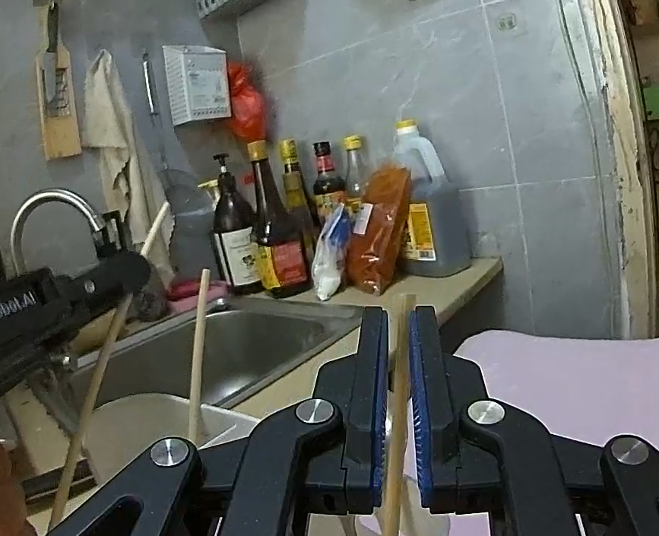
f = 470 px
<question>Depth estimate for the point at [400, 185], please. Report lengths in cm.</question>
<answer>The point at [400, 185] sits about 70.9 centimetres away.</answer>
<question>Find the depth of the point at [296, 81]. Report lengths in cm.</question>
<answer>Looks like 91.2 centimetres.</answer>
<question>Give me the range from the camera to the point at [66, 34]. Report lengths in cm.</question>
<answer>Estimated at 68.2 centimetres.</answer>
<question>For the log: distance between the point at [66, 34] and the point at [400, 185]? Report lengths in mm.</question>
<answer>Roughly 668 millimetres.</answer>
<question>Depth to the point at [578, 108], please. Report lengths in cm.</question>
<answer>About 59.1 centimetres from the camera.</answer>
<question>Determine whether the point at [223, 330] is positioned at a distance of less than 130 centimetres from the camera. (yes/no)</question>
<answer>yes</answer>
